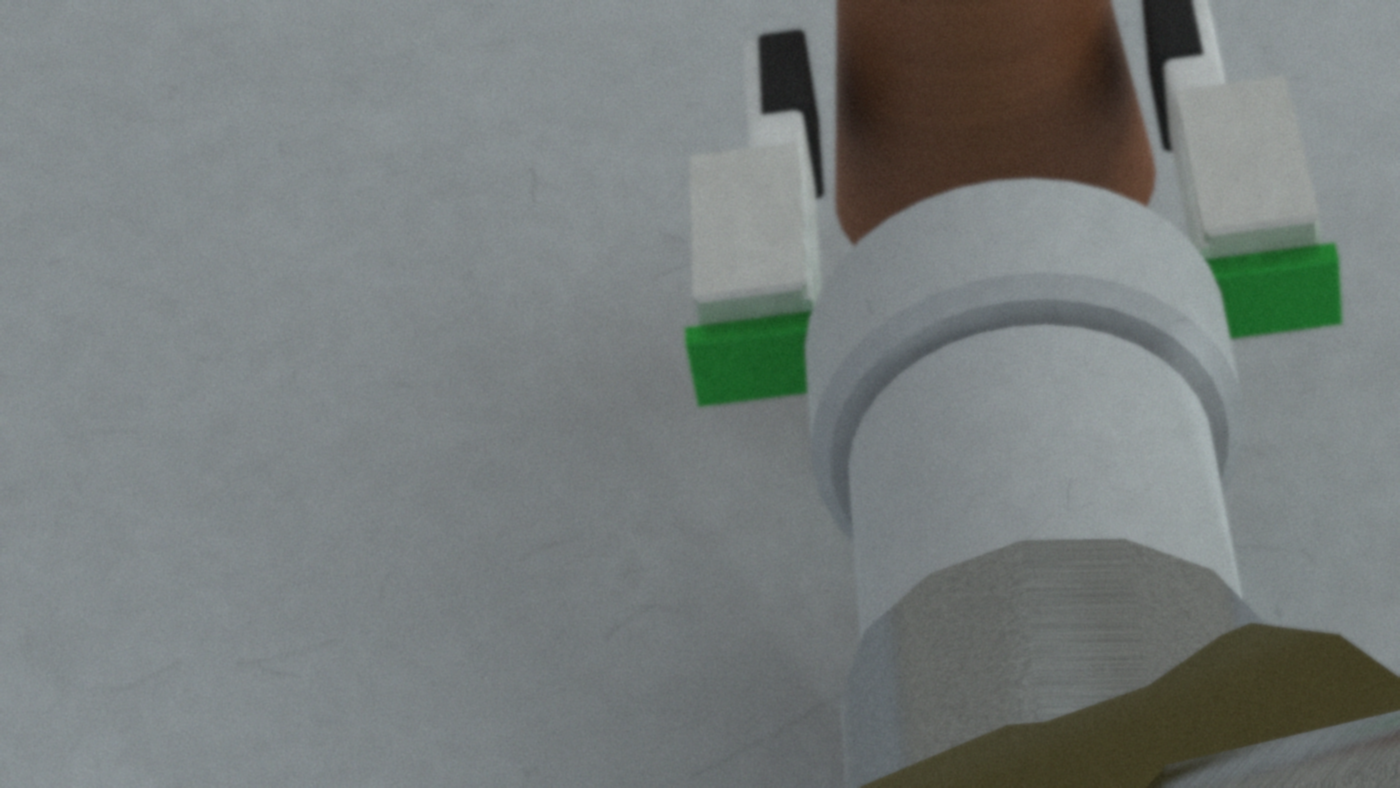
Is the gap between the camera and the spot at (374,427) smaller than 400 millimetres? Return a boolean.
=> False
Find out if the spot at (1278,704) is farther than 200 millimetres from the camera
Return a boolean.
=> True
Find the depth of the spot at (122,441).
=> 764 millimetres
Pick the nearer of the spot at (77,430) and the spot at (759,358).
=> The spot at (759,358)
